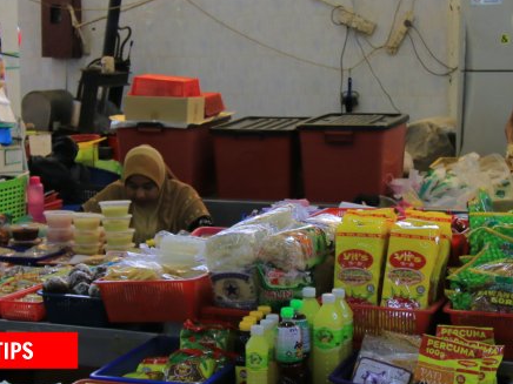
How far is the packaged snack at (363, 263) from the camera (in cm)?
309.8
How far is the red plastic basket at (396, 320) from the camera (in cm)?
305.1
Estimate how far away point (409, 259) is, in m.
3.061
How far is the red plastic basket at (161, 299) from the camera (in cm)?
330.5
